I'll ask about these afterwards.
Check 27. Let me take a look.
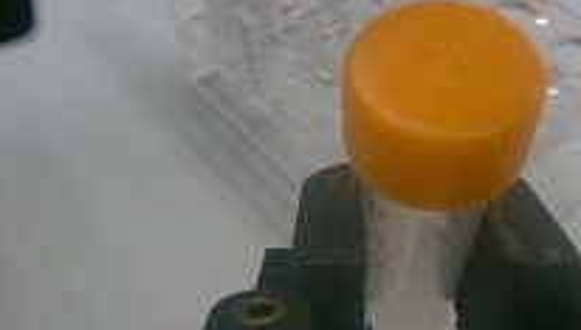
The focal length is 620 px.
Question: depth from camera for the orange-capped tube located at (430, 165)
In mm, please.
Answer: Approximately 63 millimeters.

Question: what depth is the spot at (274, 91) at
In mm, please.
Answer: It's roughly 222 millimeters from the lens.

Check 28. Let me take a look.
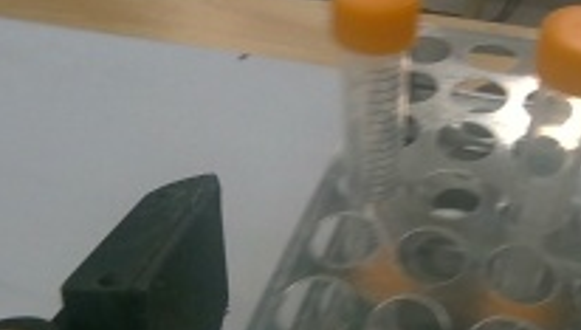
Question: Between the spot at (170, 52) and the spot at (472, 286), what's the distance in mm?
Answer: I'd say 274 millimeters.

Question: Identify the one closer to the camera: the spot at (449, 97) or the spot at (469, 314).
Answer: It looks like the spot at (469, 314) is nearer.

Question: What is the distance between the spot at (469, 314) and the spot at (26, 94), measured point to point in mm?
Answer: I get 301 millimeters.

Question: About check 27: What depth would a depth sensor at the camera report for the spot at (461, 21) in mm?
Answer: That's 67 millimeters.

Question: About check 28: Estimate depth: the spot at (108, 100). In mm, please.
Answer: It's about 352 millimeters away.

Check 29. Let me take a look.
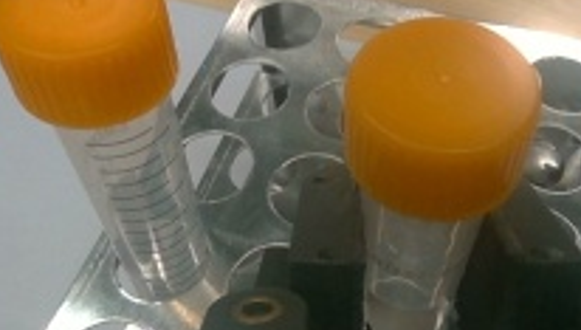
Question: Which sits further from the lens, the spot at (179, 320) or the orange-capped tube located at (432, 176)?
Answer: The spot at (179, 320) is farther.

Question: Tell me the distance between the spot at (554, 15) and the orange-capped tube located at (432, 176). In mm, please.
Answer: My estimate is 272 millimeters.

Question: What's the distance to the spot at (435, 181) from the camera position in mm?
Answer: Close to 60 millimeters.

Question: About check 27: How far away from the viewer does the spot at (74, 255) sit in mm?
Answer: 228 millimeters or so.

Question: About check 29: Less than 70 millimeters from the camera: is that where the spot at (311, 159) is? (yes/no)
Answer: No

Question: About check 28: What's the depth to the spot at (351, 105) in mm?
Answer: 159 millimeters from the camera.

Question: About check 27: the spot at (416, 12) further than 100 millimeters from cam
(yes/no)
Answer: No

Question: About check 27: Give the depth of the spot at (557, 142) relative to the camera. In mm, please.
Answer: 159 millimeters, roughly.

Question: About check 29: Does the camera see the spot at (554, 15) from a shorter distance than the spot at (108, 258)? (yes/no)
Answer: No

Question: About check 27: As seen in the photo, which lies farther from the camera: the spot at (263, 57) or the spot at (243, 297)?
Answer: The spot at (263, 57) is deeper.

